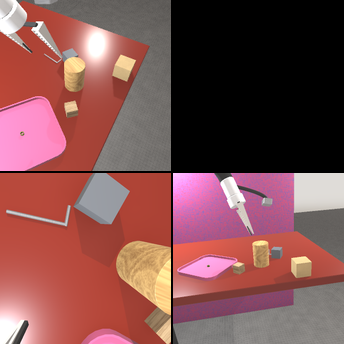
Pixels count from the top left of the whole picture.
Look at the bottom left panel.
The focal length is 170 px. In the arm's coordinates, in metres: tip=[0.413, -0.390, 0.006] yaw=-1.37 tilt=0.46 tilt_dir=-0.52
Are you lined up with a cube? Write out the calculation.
Cube: at (101, 198)
Spot straight below the gripper: (77, 280)
Offset right in the picture ≈ 0.016 m
Offset up in the picture ≈ 0.094 m
Picture right, in the arm's axes = (cos(yaw), sin(yaw)) = (cos(-1.37), sin(-1.37)) = (0.199, -0.980)
Picture up, in the arm's axes = (-sin(yaw), cos(yaw)) = (0.980, 0.199)
Move = offset right × picture right + offset up × picture up = 0.016 × (0.199, -0.980) + 0.094 × (0.980, 0.199) = (0.095, 0.003) m
Goal = tip + move = (0.413, -0.390) + (0.095, 0.003) = (0.508, -0.387) m
Distance to move = √(0.095² + 0.003²) = 0.095 m
Lined up (within 0.02 m)? 0.095 ≥ 0.02, so no
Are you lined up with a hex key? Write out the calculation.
Hex key: at (42, 218)
Spot straight below the gripper: (77, 280)
Offset right in the picture ≈ -0.039 m
Offset up in the picture ≈ 0.072 m
Picture right, in the arm's axes = (cos(yaw), sin(yaw)) = (cos(-1.37), sin(-1.37)) = (0.199, -0.980)
Picture up, in the arm's axes = (-sin(yaw), cos(yaw)) = (0.980, 0.199)
Move = offset right × picture right + offset up × picture up = -0.039 × (0.199, -0.980) + 0.072 × (0.980, 0.199) = (0.063, 0.053) m
Goal = tip + move = (0.413, -0.390) + (0.063, 0.053) = (0.476, -0.337) m
Distance to move = √(0.063² + 0.053²) = 0.082 m
Lined up (within 0.02 m)? 0.082 ≥ 0.02, so no
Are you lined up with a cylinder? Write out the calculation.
Cylinder: at (165, 275)
Spot straight below the gripper: (77, 280)
Offset right in the picture ≈ 0.058 m
Offset up in the picture ≈ 0.029 m
Picture right, in the arm's axes = (cos(yaw), sin(yaw)) = (cos(-1.37), sin(-1.37)) = (0.199, -0.980)
Picture up, in the arm's axes = (-sin(yaw), cos(yaw)) = (0.980, 0.199)
Move = offset right × picture right + offset up × picture up = 0.058 × (0.199, -0.980) + 0.029 × (0.980, 0.199) = (0.040, -0.051) m
Goal = tip + move = (0.413, -0.390) + (0.040, -0.051) = (0.453, -0.441) m
Distance to move = √(0.040² + (-0.051)²) = 0.065 m
Lined up (within 0.02 m)? 0.065 ≥ 0.02, so no
